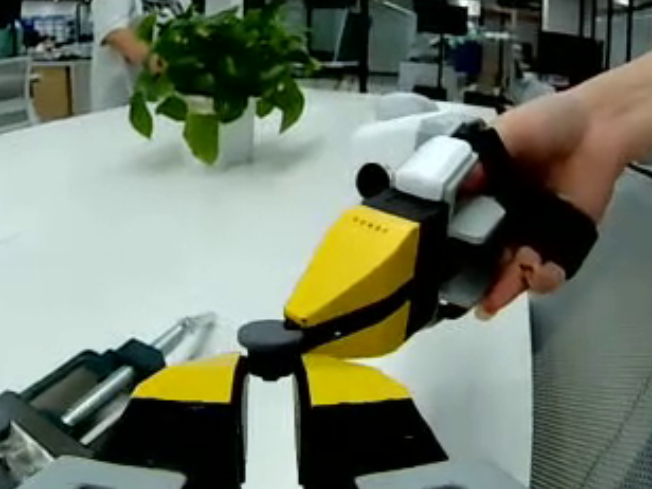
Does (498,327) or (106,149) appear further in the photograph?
(106,149)

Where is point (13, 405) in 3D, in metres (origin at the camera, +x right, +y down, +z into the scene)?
(-0.163, 0.098, 0.191)

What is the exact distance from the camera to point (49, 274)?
39.3 centimetres

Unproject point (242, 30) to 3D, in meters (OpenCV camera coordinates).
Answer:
(-0.132, -0.348, 0.664)

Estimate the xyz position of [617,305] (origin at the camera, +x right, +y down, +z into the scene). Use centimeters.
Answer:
(22.7, 5.7, 29.5)

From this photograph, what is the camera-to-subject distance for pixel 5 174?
64.5 centimetres

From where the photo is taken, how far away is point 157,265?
1.446 feet

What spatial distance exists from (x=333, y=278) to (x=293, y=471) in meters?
0.169

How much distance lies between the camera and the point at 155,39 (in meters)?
0.680

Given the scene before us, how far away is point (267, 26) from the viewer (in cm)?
68.6

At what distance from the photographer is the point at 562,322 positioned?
1.175ft

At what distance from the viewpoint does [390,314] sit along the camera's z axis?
14.7 centimetres

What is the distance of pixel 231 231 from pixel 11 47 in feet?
13.023

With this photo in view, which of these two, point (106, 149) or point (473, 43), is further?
point (473, 43)

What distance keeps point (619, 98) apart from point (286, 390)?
0.910ft

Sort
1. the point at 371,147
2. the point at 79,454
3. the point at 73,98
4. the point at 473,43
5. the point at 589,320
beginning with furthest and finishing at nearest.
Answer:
1. the point at 473,43
2. the point at 73,98
3. the point at 589,320
4. the point at 371,147
5. the point at 79,454

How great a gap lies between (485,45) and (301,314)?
217.97 inches

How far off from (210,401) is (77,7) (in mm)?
6345

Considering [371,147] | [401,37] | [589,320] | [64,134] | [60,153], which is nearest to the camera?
[371,147]

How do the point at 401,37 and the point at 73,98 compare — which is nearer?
the point at 73,98

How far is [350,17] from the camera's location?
6.253 ft

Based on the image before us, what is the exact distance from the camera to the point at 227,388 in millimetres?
95

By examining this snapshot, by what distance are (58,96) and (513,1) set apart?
5.797m
